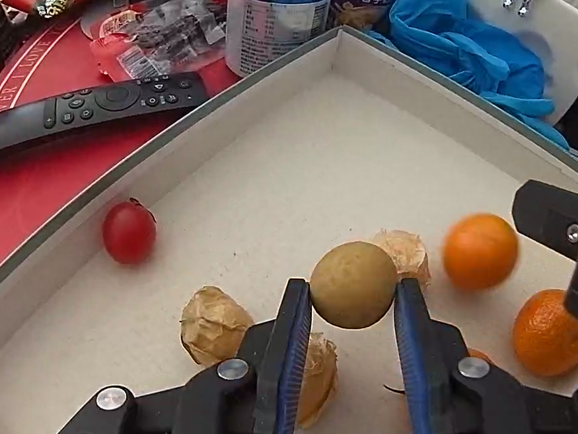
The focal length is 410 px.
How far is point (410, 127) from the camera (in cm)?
24.2
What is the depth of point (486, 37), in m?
0.257
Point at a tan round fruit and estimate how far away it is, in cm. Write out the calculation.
Position in the image: (355, 280)
Edges: (353, 241), (353, 328)
Size in the image = 328 - 241 = 87 px
Real size ≈ 2.5 cm
Distance = focal length · real size / size in the image = 410 · 2.5 / 87 = 11.8 cm
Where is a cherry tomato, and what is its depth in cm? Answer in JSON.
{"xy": [127, 229], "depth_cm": 13.9}
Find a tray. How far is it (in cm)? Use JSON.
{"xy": [344, 142], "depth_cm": 22.1}
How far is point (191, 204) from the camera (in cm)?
17.4
